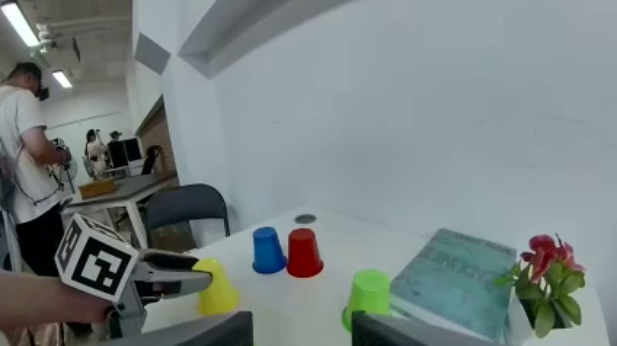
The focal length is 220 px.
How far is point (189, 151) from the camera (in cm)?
112.4
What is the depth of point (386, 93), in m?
0.446
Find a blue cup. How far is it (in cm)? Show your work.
Location: (268, 252)
Edges: (269, 227), (269, 272)
Apparent size = 272 - 227 = 45 px
True size ≈ 9.0 cm
Distance = focal length · true size / apparent size = 220 · 9.0 / 45 = 44.0 cm
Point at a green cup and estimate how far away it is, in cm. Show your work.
Location: (371, 285)
Edges: (349, 300), (389, 300)
Apparent size = 389 - 349 = 40 px
True size ≈ 5.0 cm
Distance = focal length · true size / apparent size = 220 · 5.0 / 40 = 27.5 cm
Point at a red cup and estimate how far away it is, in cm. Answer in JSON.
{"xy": [306, 265], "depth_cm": 39.9}
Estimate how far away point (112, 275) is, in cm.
19.0
